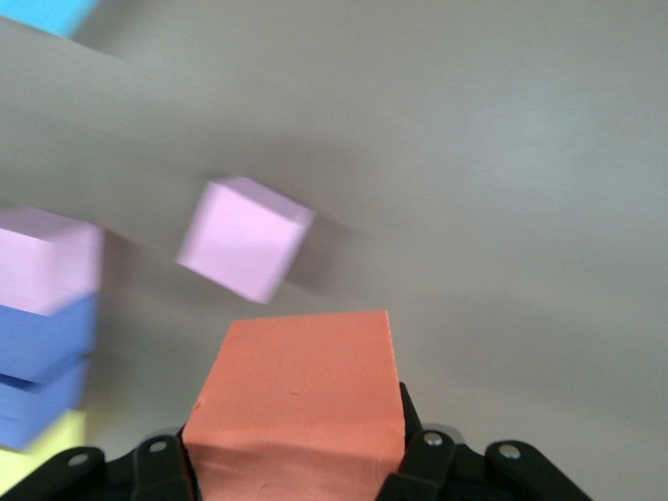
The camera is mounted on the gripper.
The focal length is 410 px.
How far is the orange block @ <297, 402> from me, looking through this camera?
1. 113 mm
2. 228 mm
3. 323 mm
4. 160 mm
1
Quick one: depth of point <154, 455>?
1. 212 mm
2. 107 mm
2
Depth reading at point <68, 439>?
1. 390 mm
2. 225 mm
1
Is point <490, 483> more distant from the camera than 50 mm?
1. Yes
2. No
1
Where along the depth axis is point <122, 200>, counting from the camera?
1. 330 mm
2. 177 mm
1
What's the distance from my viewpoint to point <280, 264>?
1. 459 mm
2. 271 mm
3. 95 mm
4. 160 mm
2
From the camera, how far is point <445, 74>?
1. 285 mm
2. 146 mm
1
